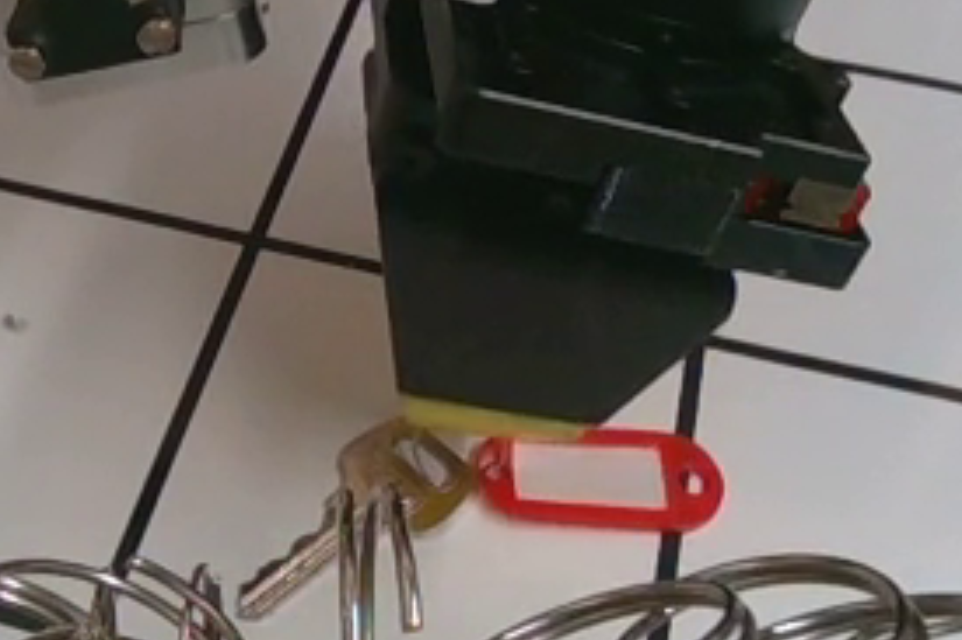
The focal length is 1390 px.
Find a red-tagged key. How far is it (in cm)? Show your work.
Location: (575, 484)
Endpoints: (481, 480), (722, 480)
Apparent span = 722 − 481 = 241 px
Real span ≈ 4.8 cm
Depth = focal length × real span / apparent span = 1390 × 4.8 / 241 = 27.7 cm
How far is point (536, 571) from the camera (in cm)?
26.3
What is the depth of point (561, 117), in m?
0.17
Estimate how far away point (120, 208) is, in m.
0.32
